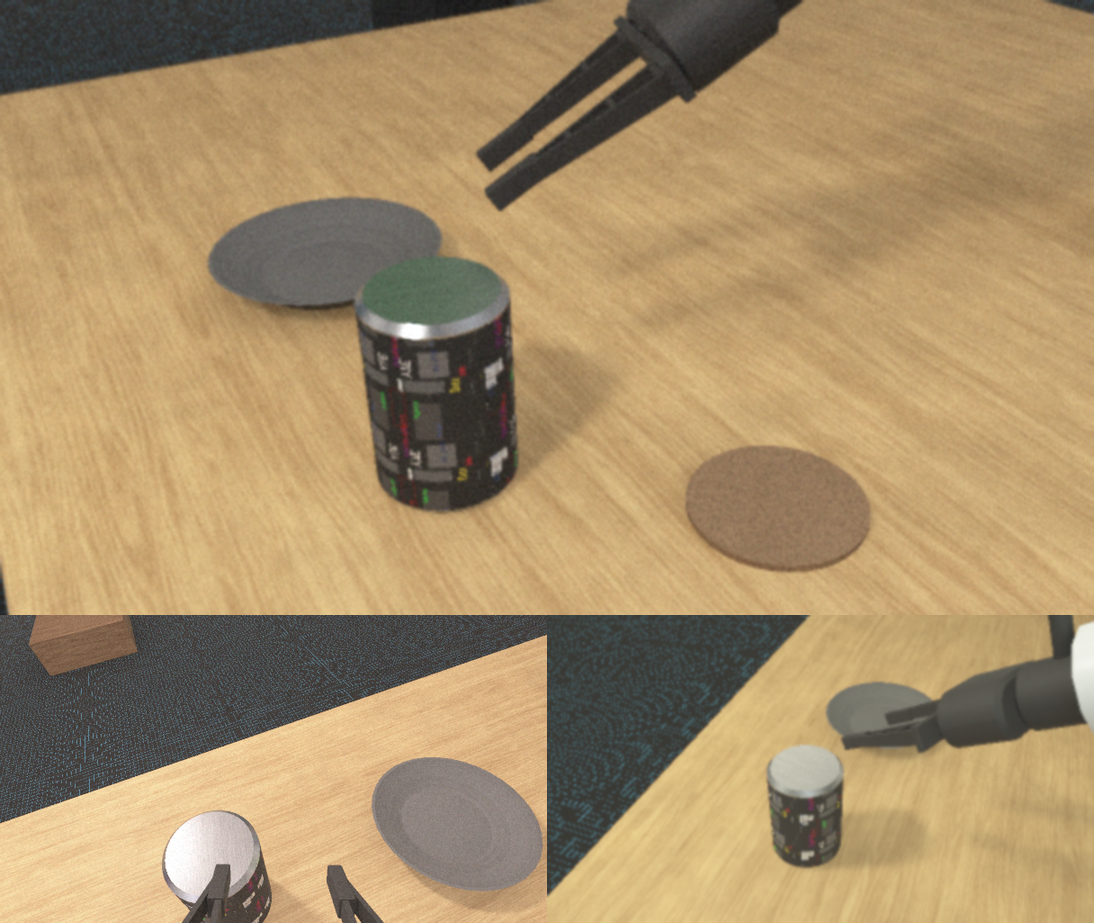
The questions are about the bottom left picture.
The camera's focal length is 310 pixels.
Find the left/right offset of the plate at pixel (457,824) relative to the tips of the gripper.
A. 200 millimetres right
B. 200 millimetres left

A.

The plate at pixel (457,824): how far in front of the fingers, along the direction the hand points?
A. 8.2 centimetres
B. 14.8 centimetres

B.

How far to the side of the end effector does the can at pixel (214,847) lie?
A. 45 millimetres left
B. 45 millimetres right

A.

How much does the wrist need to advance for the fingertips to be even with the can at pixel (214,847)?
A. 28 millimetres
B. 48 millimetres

B.

